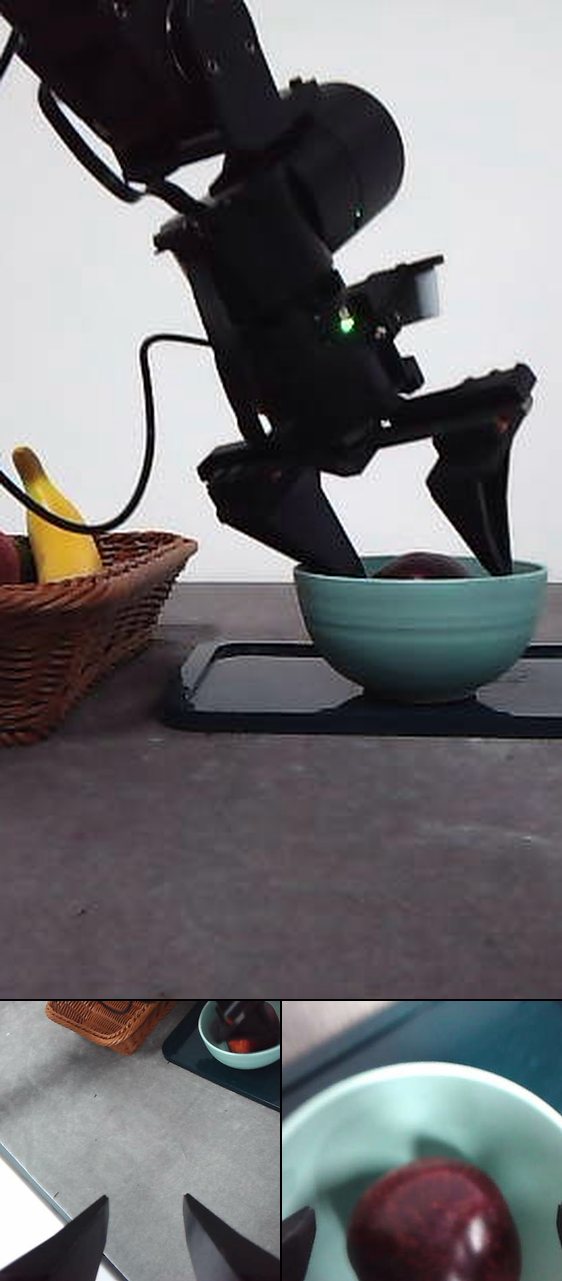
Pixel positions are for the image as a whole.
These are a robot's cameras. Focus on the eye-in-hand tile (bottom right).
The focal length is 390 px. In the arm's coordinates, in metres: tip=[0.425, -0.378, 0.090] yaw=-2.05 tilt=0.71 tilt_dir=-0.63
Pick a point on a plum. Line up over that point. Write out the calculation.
Plum: pixel (437, 1242)
Spot straight below the gripper: (441, 1215)
Offset right in the picture ≈ -0.003 m
Offset up in the picture ≈ -0.008 m
Picture right, in the arm's axes = (cos(yaw), sin(yaw)) = (cos(-2.05), sin(-2.05)) = (-0.461, -0.887)
Picture up, in the arm's axes = (-sin(yaw), cos(yaw)) = (0.887, -0.461)
Move = offset right × picture right + offset up × picture up = -0.003 × (-0.461, -0.887) + (-0.008) × (0.887, -0.461) = (-0.006, 0.006) m
Target = tip + move = (0.425, -0.378) + (-0.006, 0.006) = (0.419, -0.372) m
Length of the move = √((-0.006)² + 0.006²) = 0.008 m
Already lined up (within 0.02 m)? 0.008 < 0.02, so yes
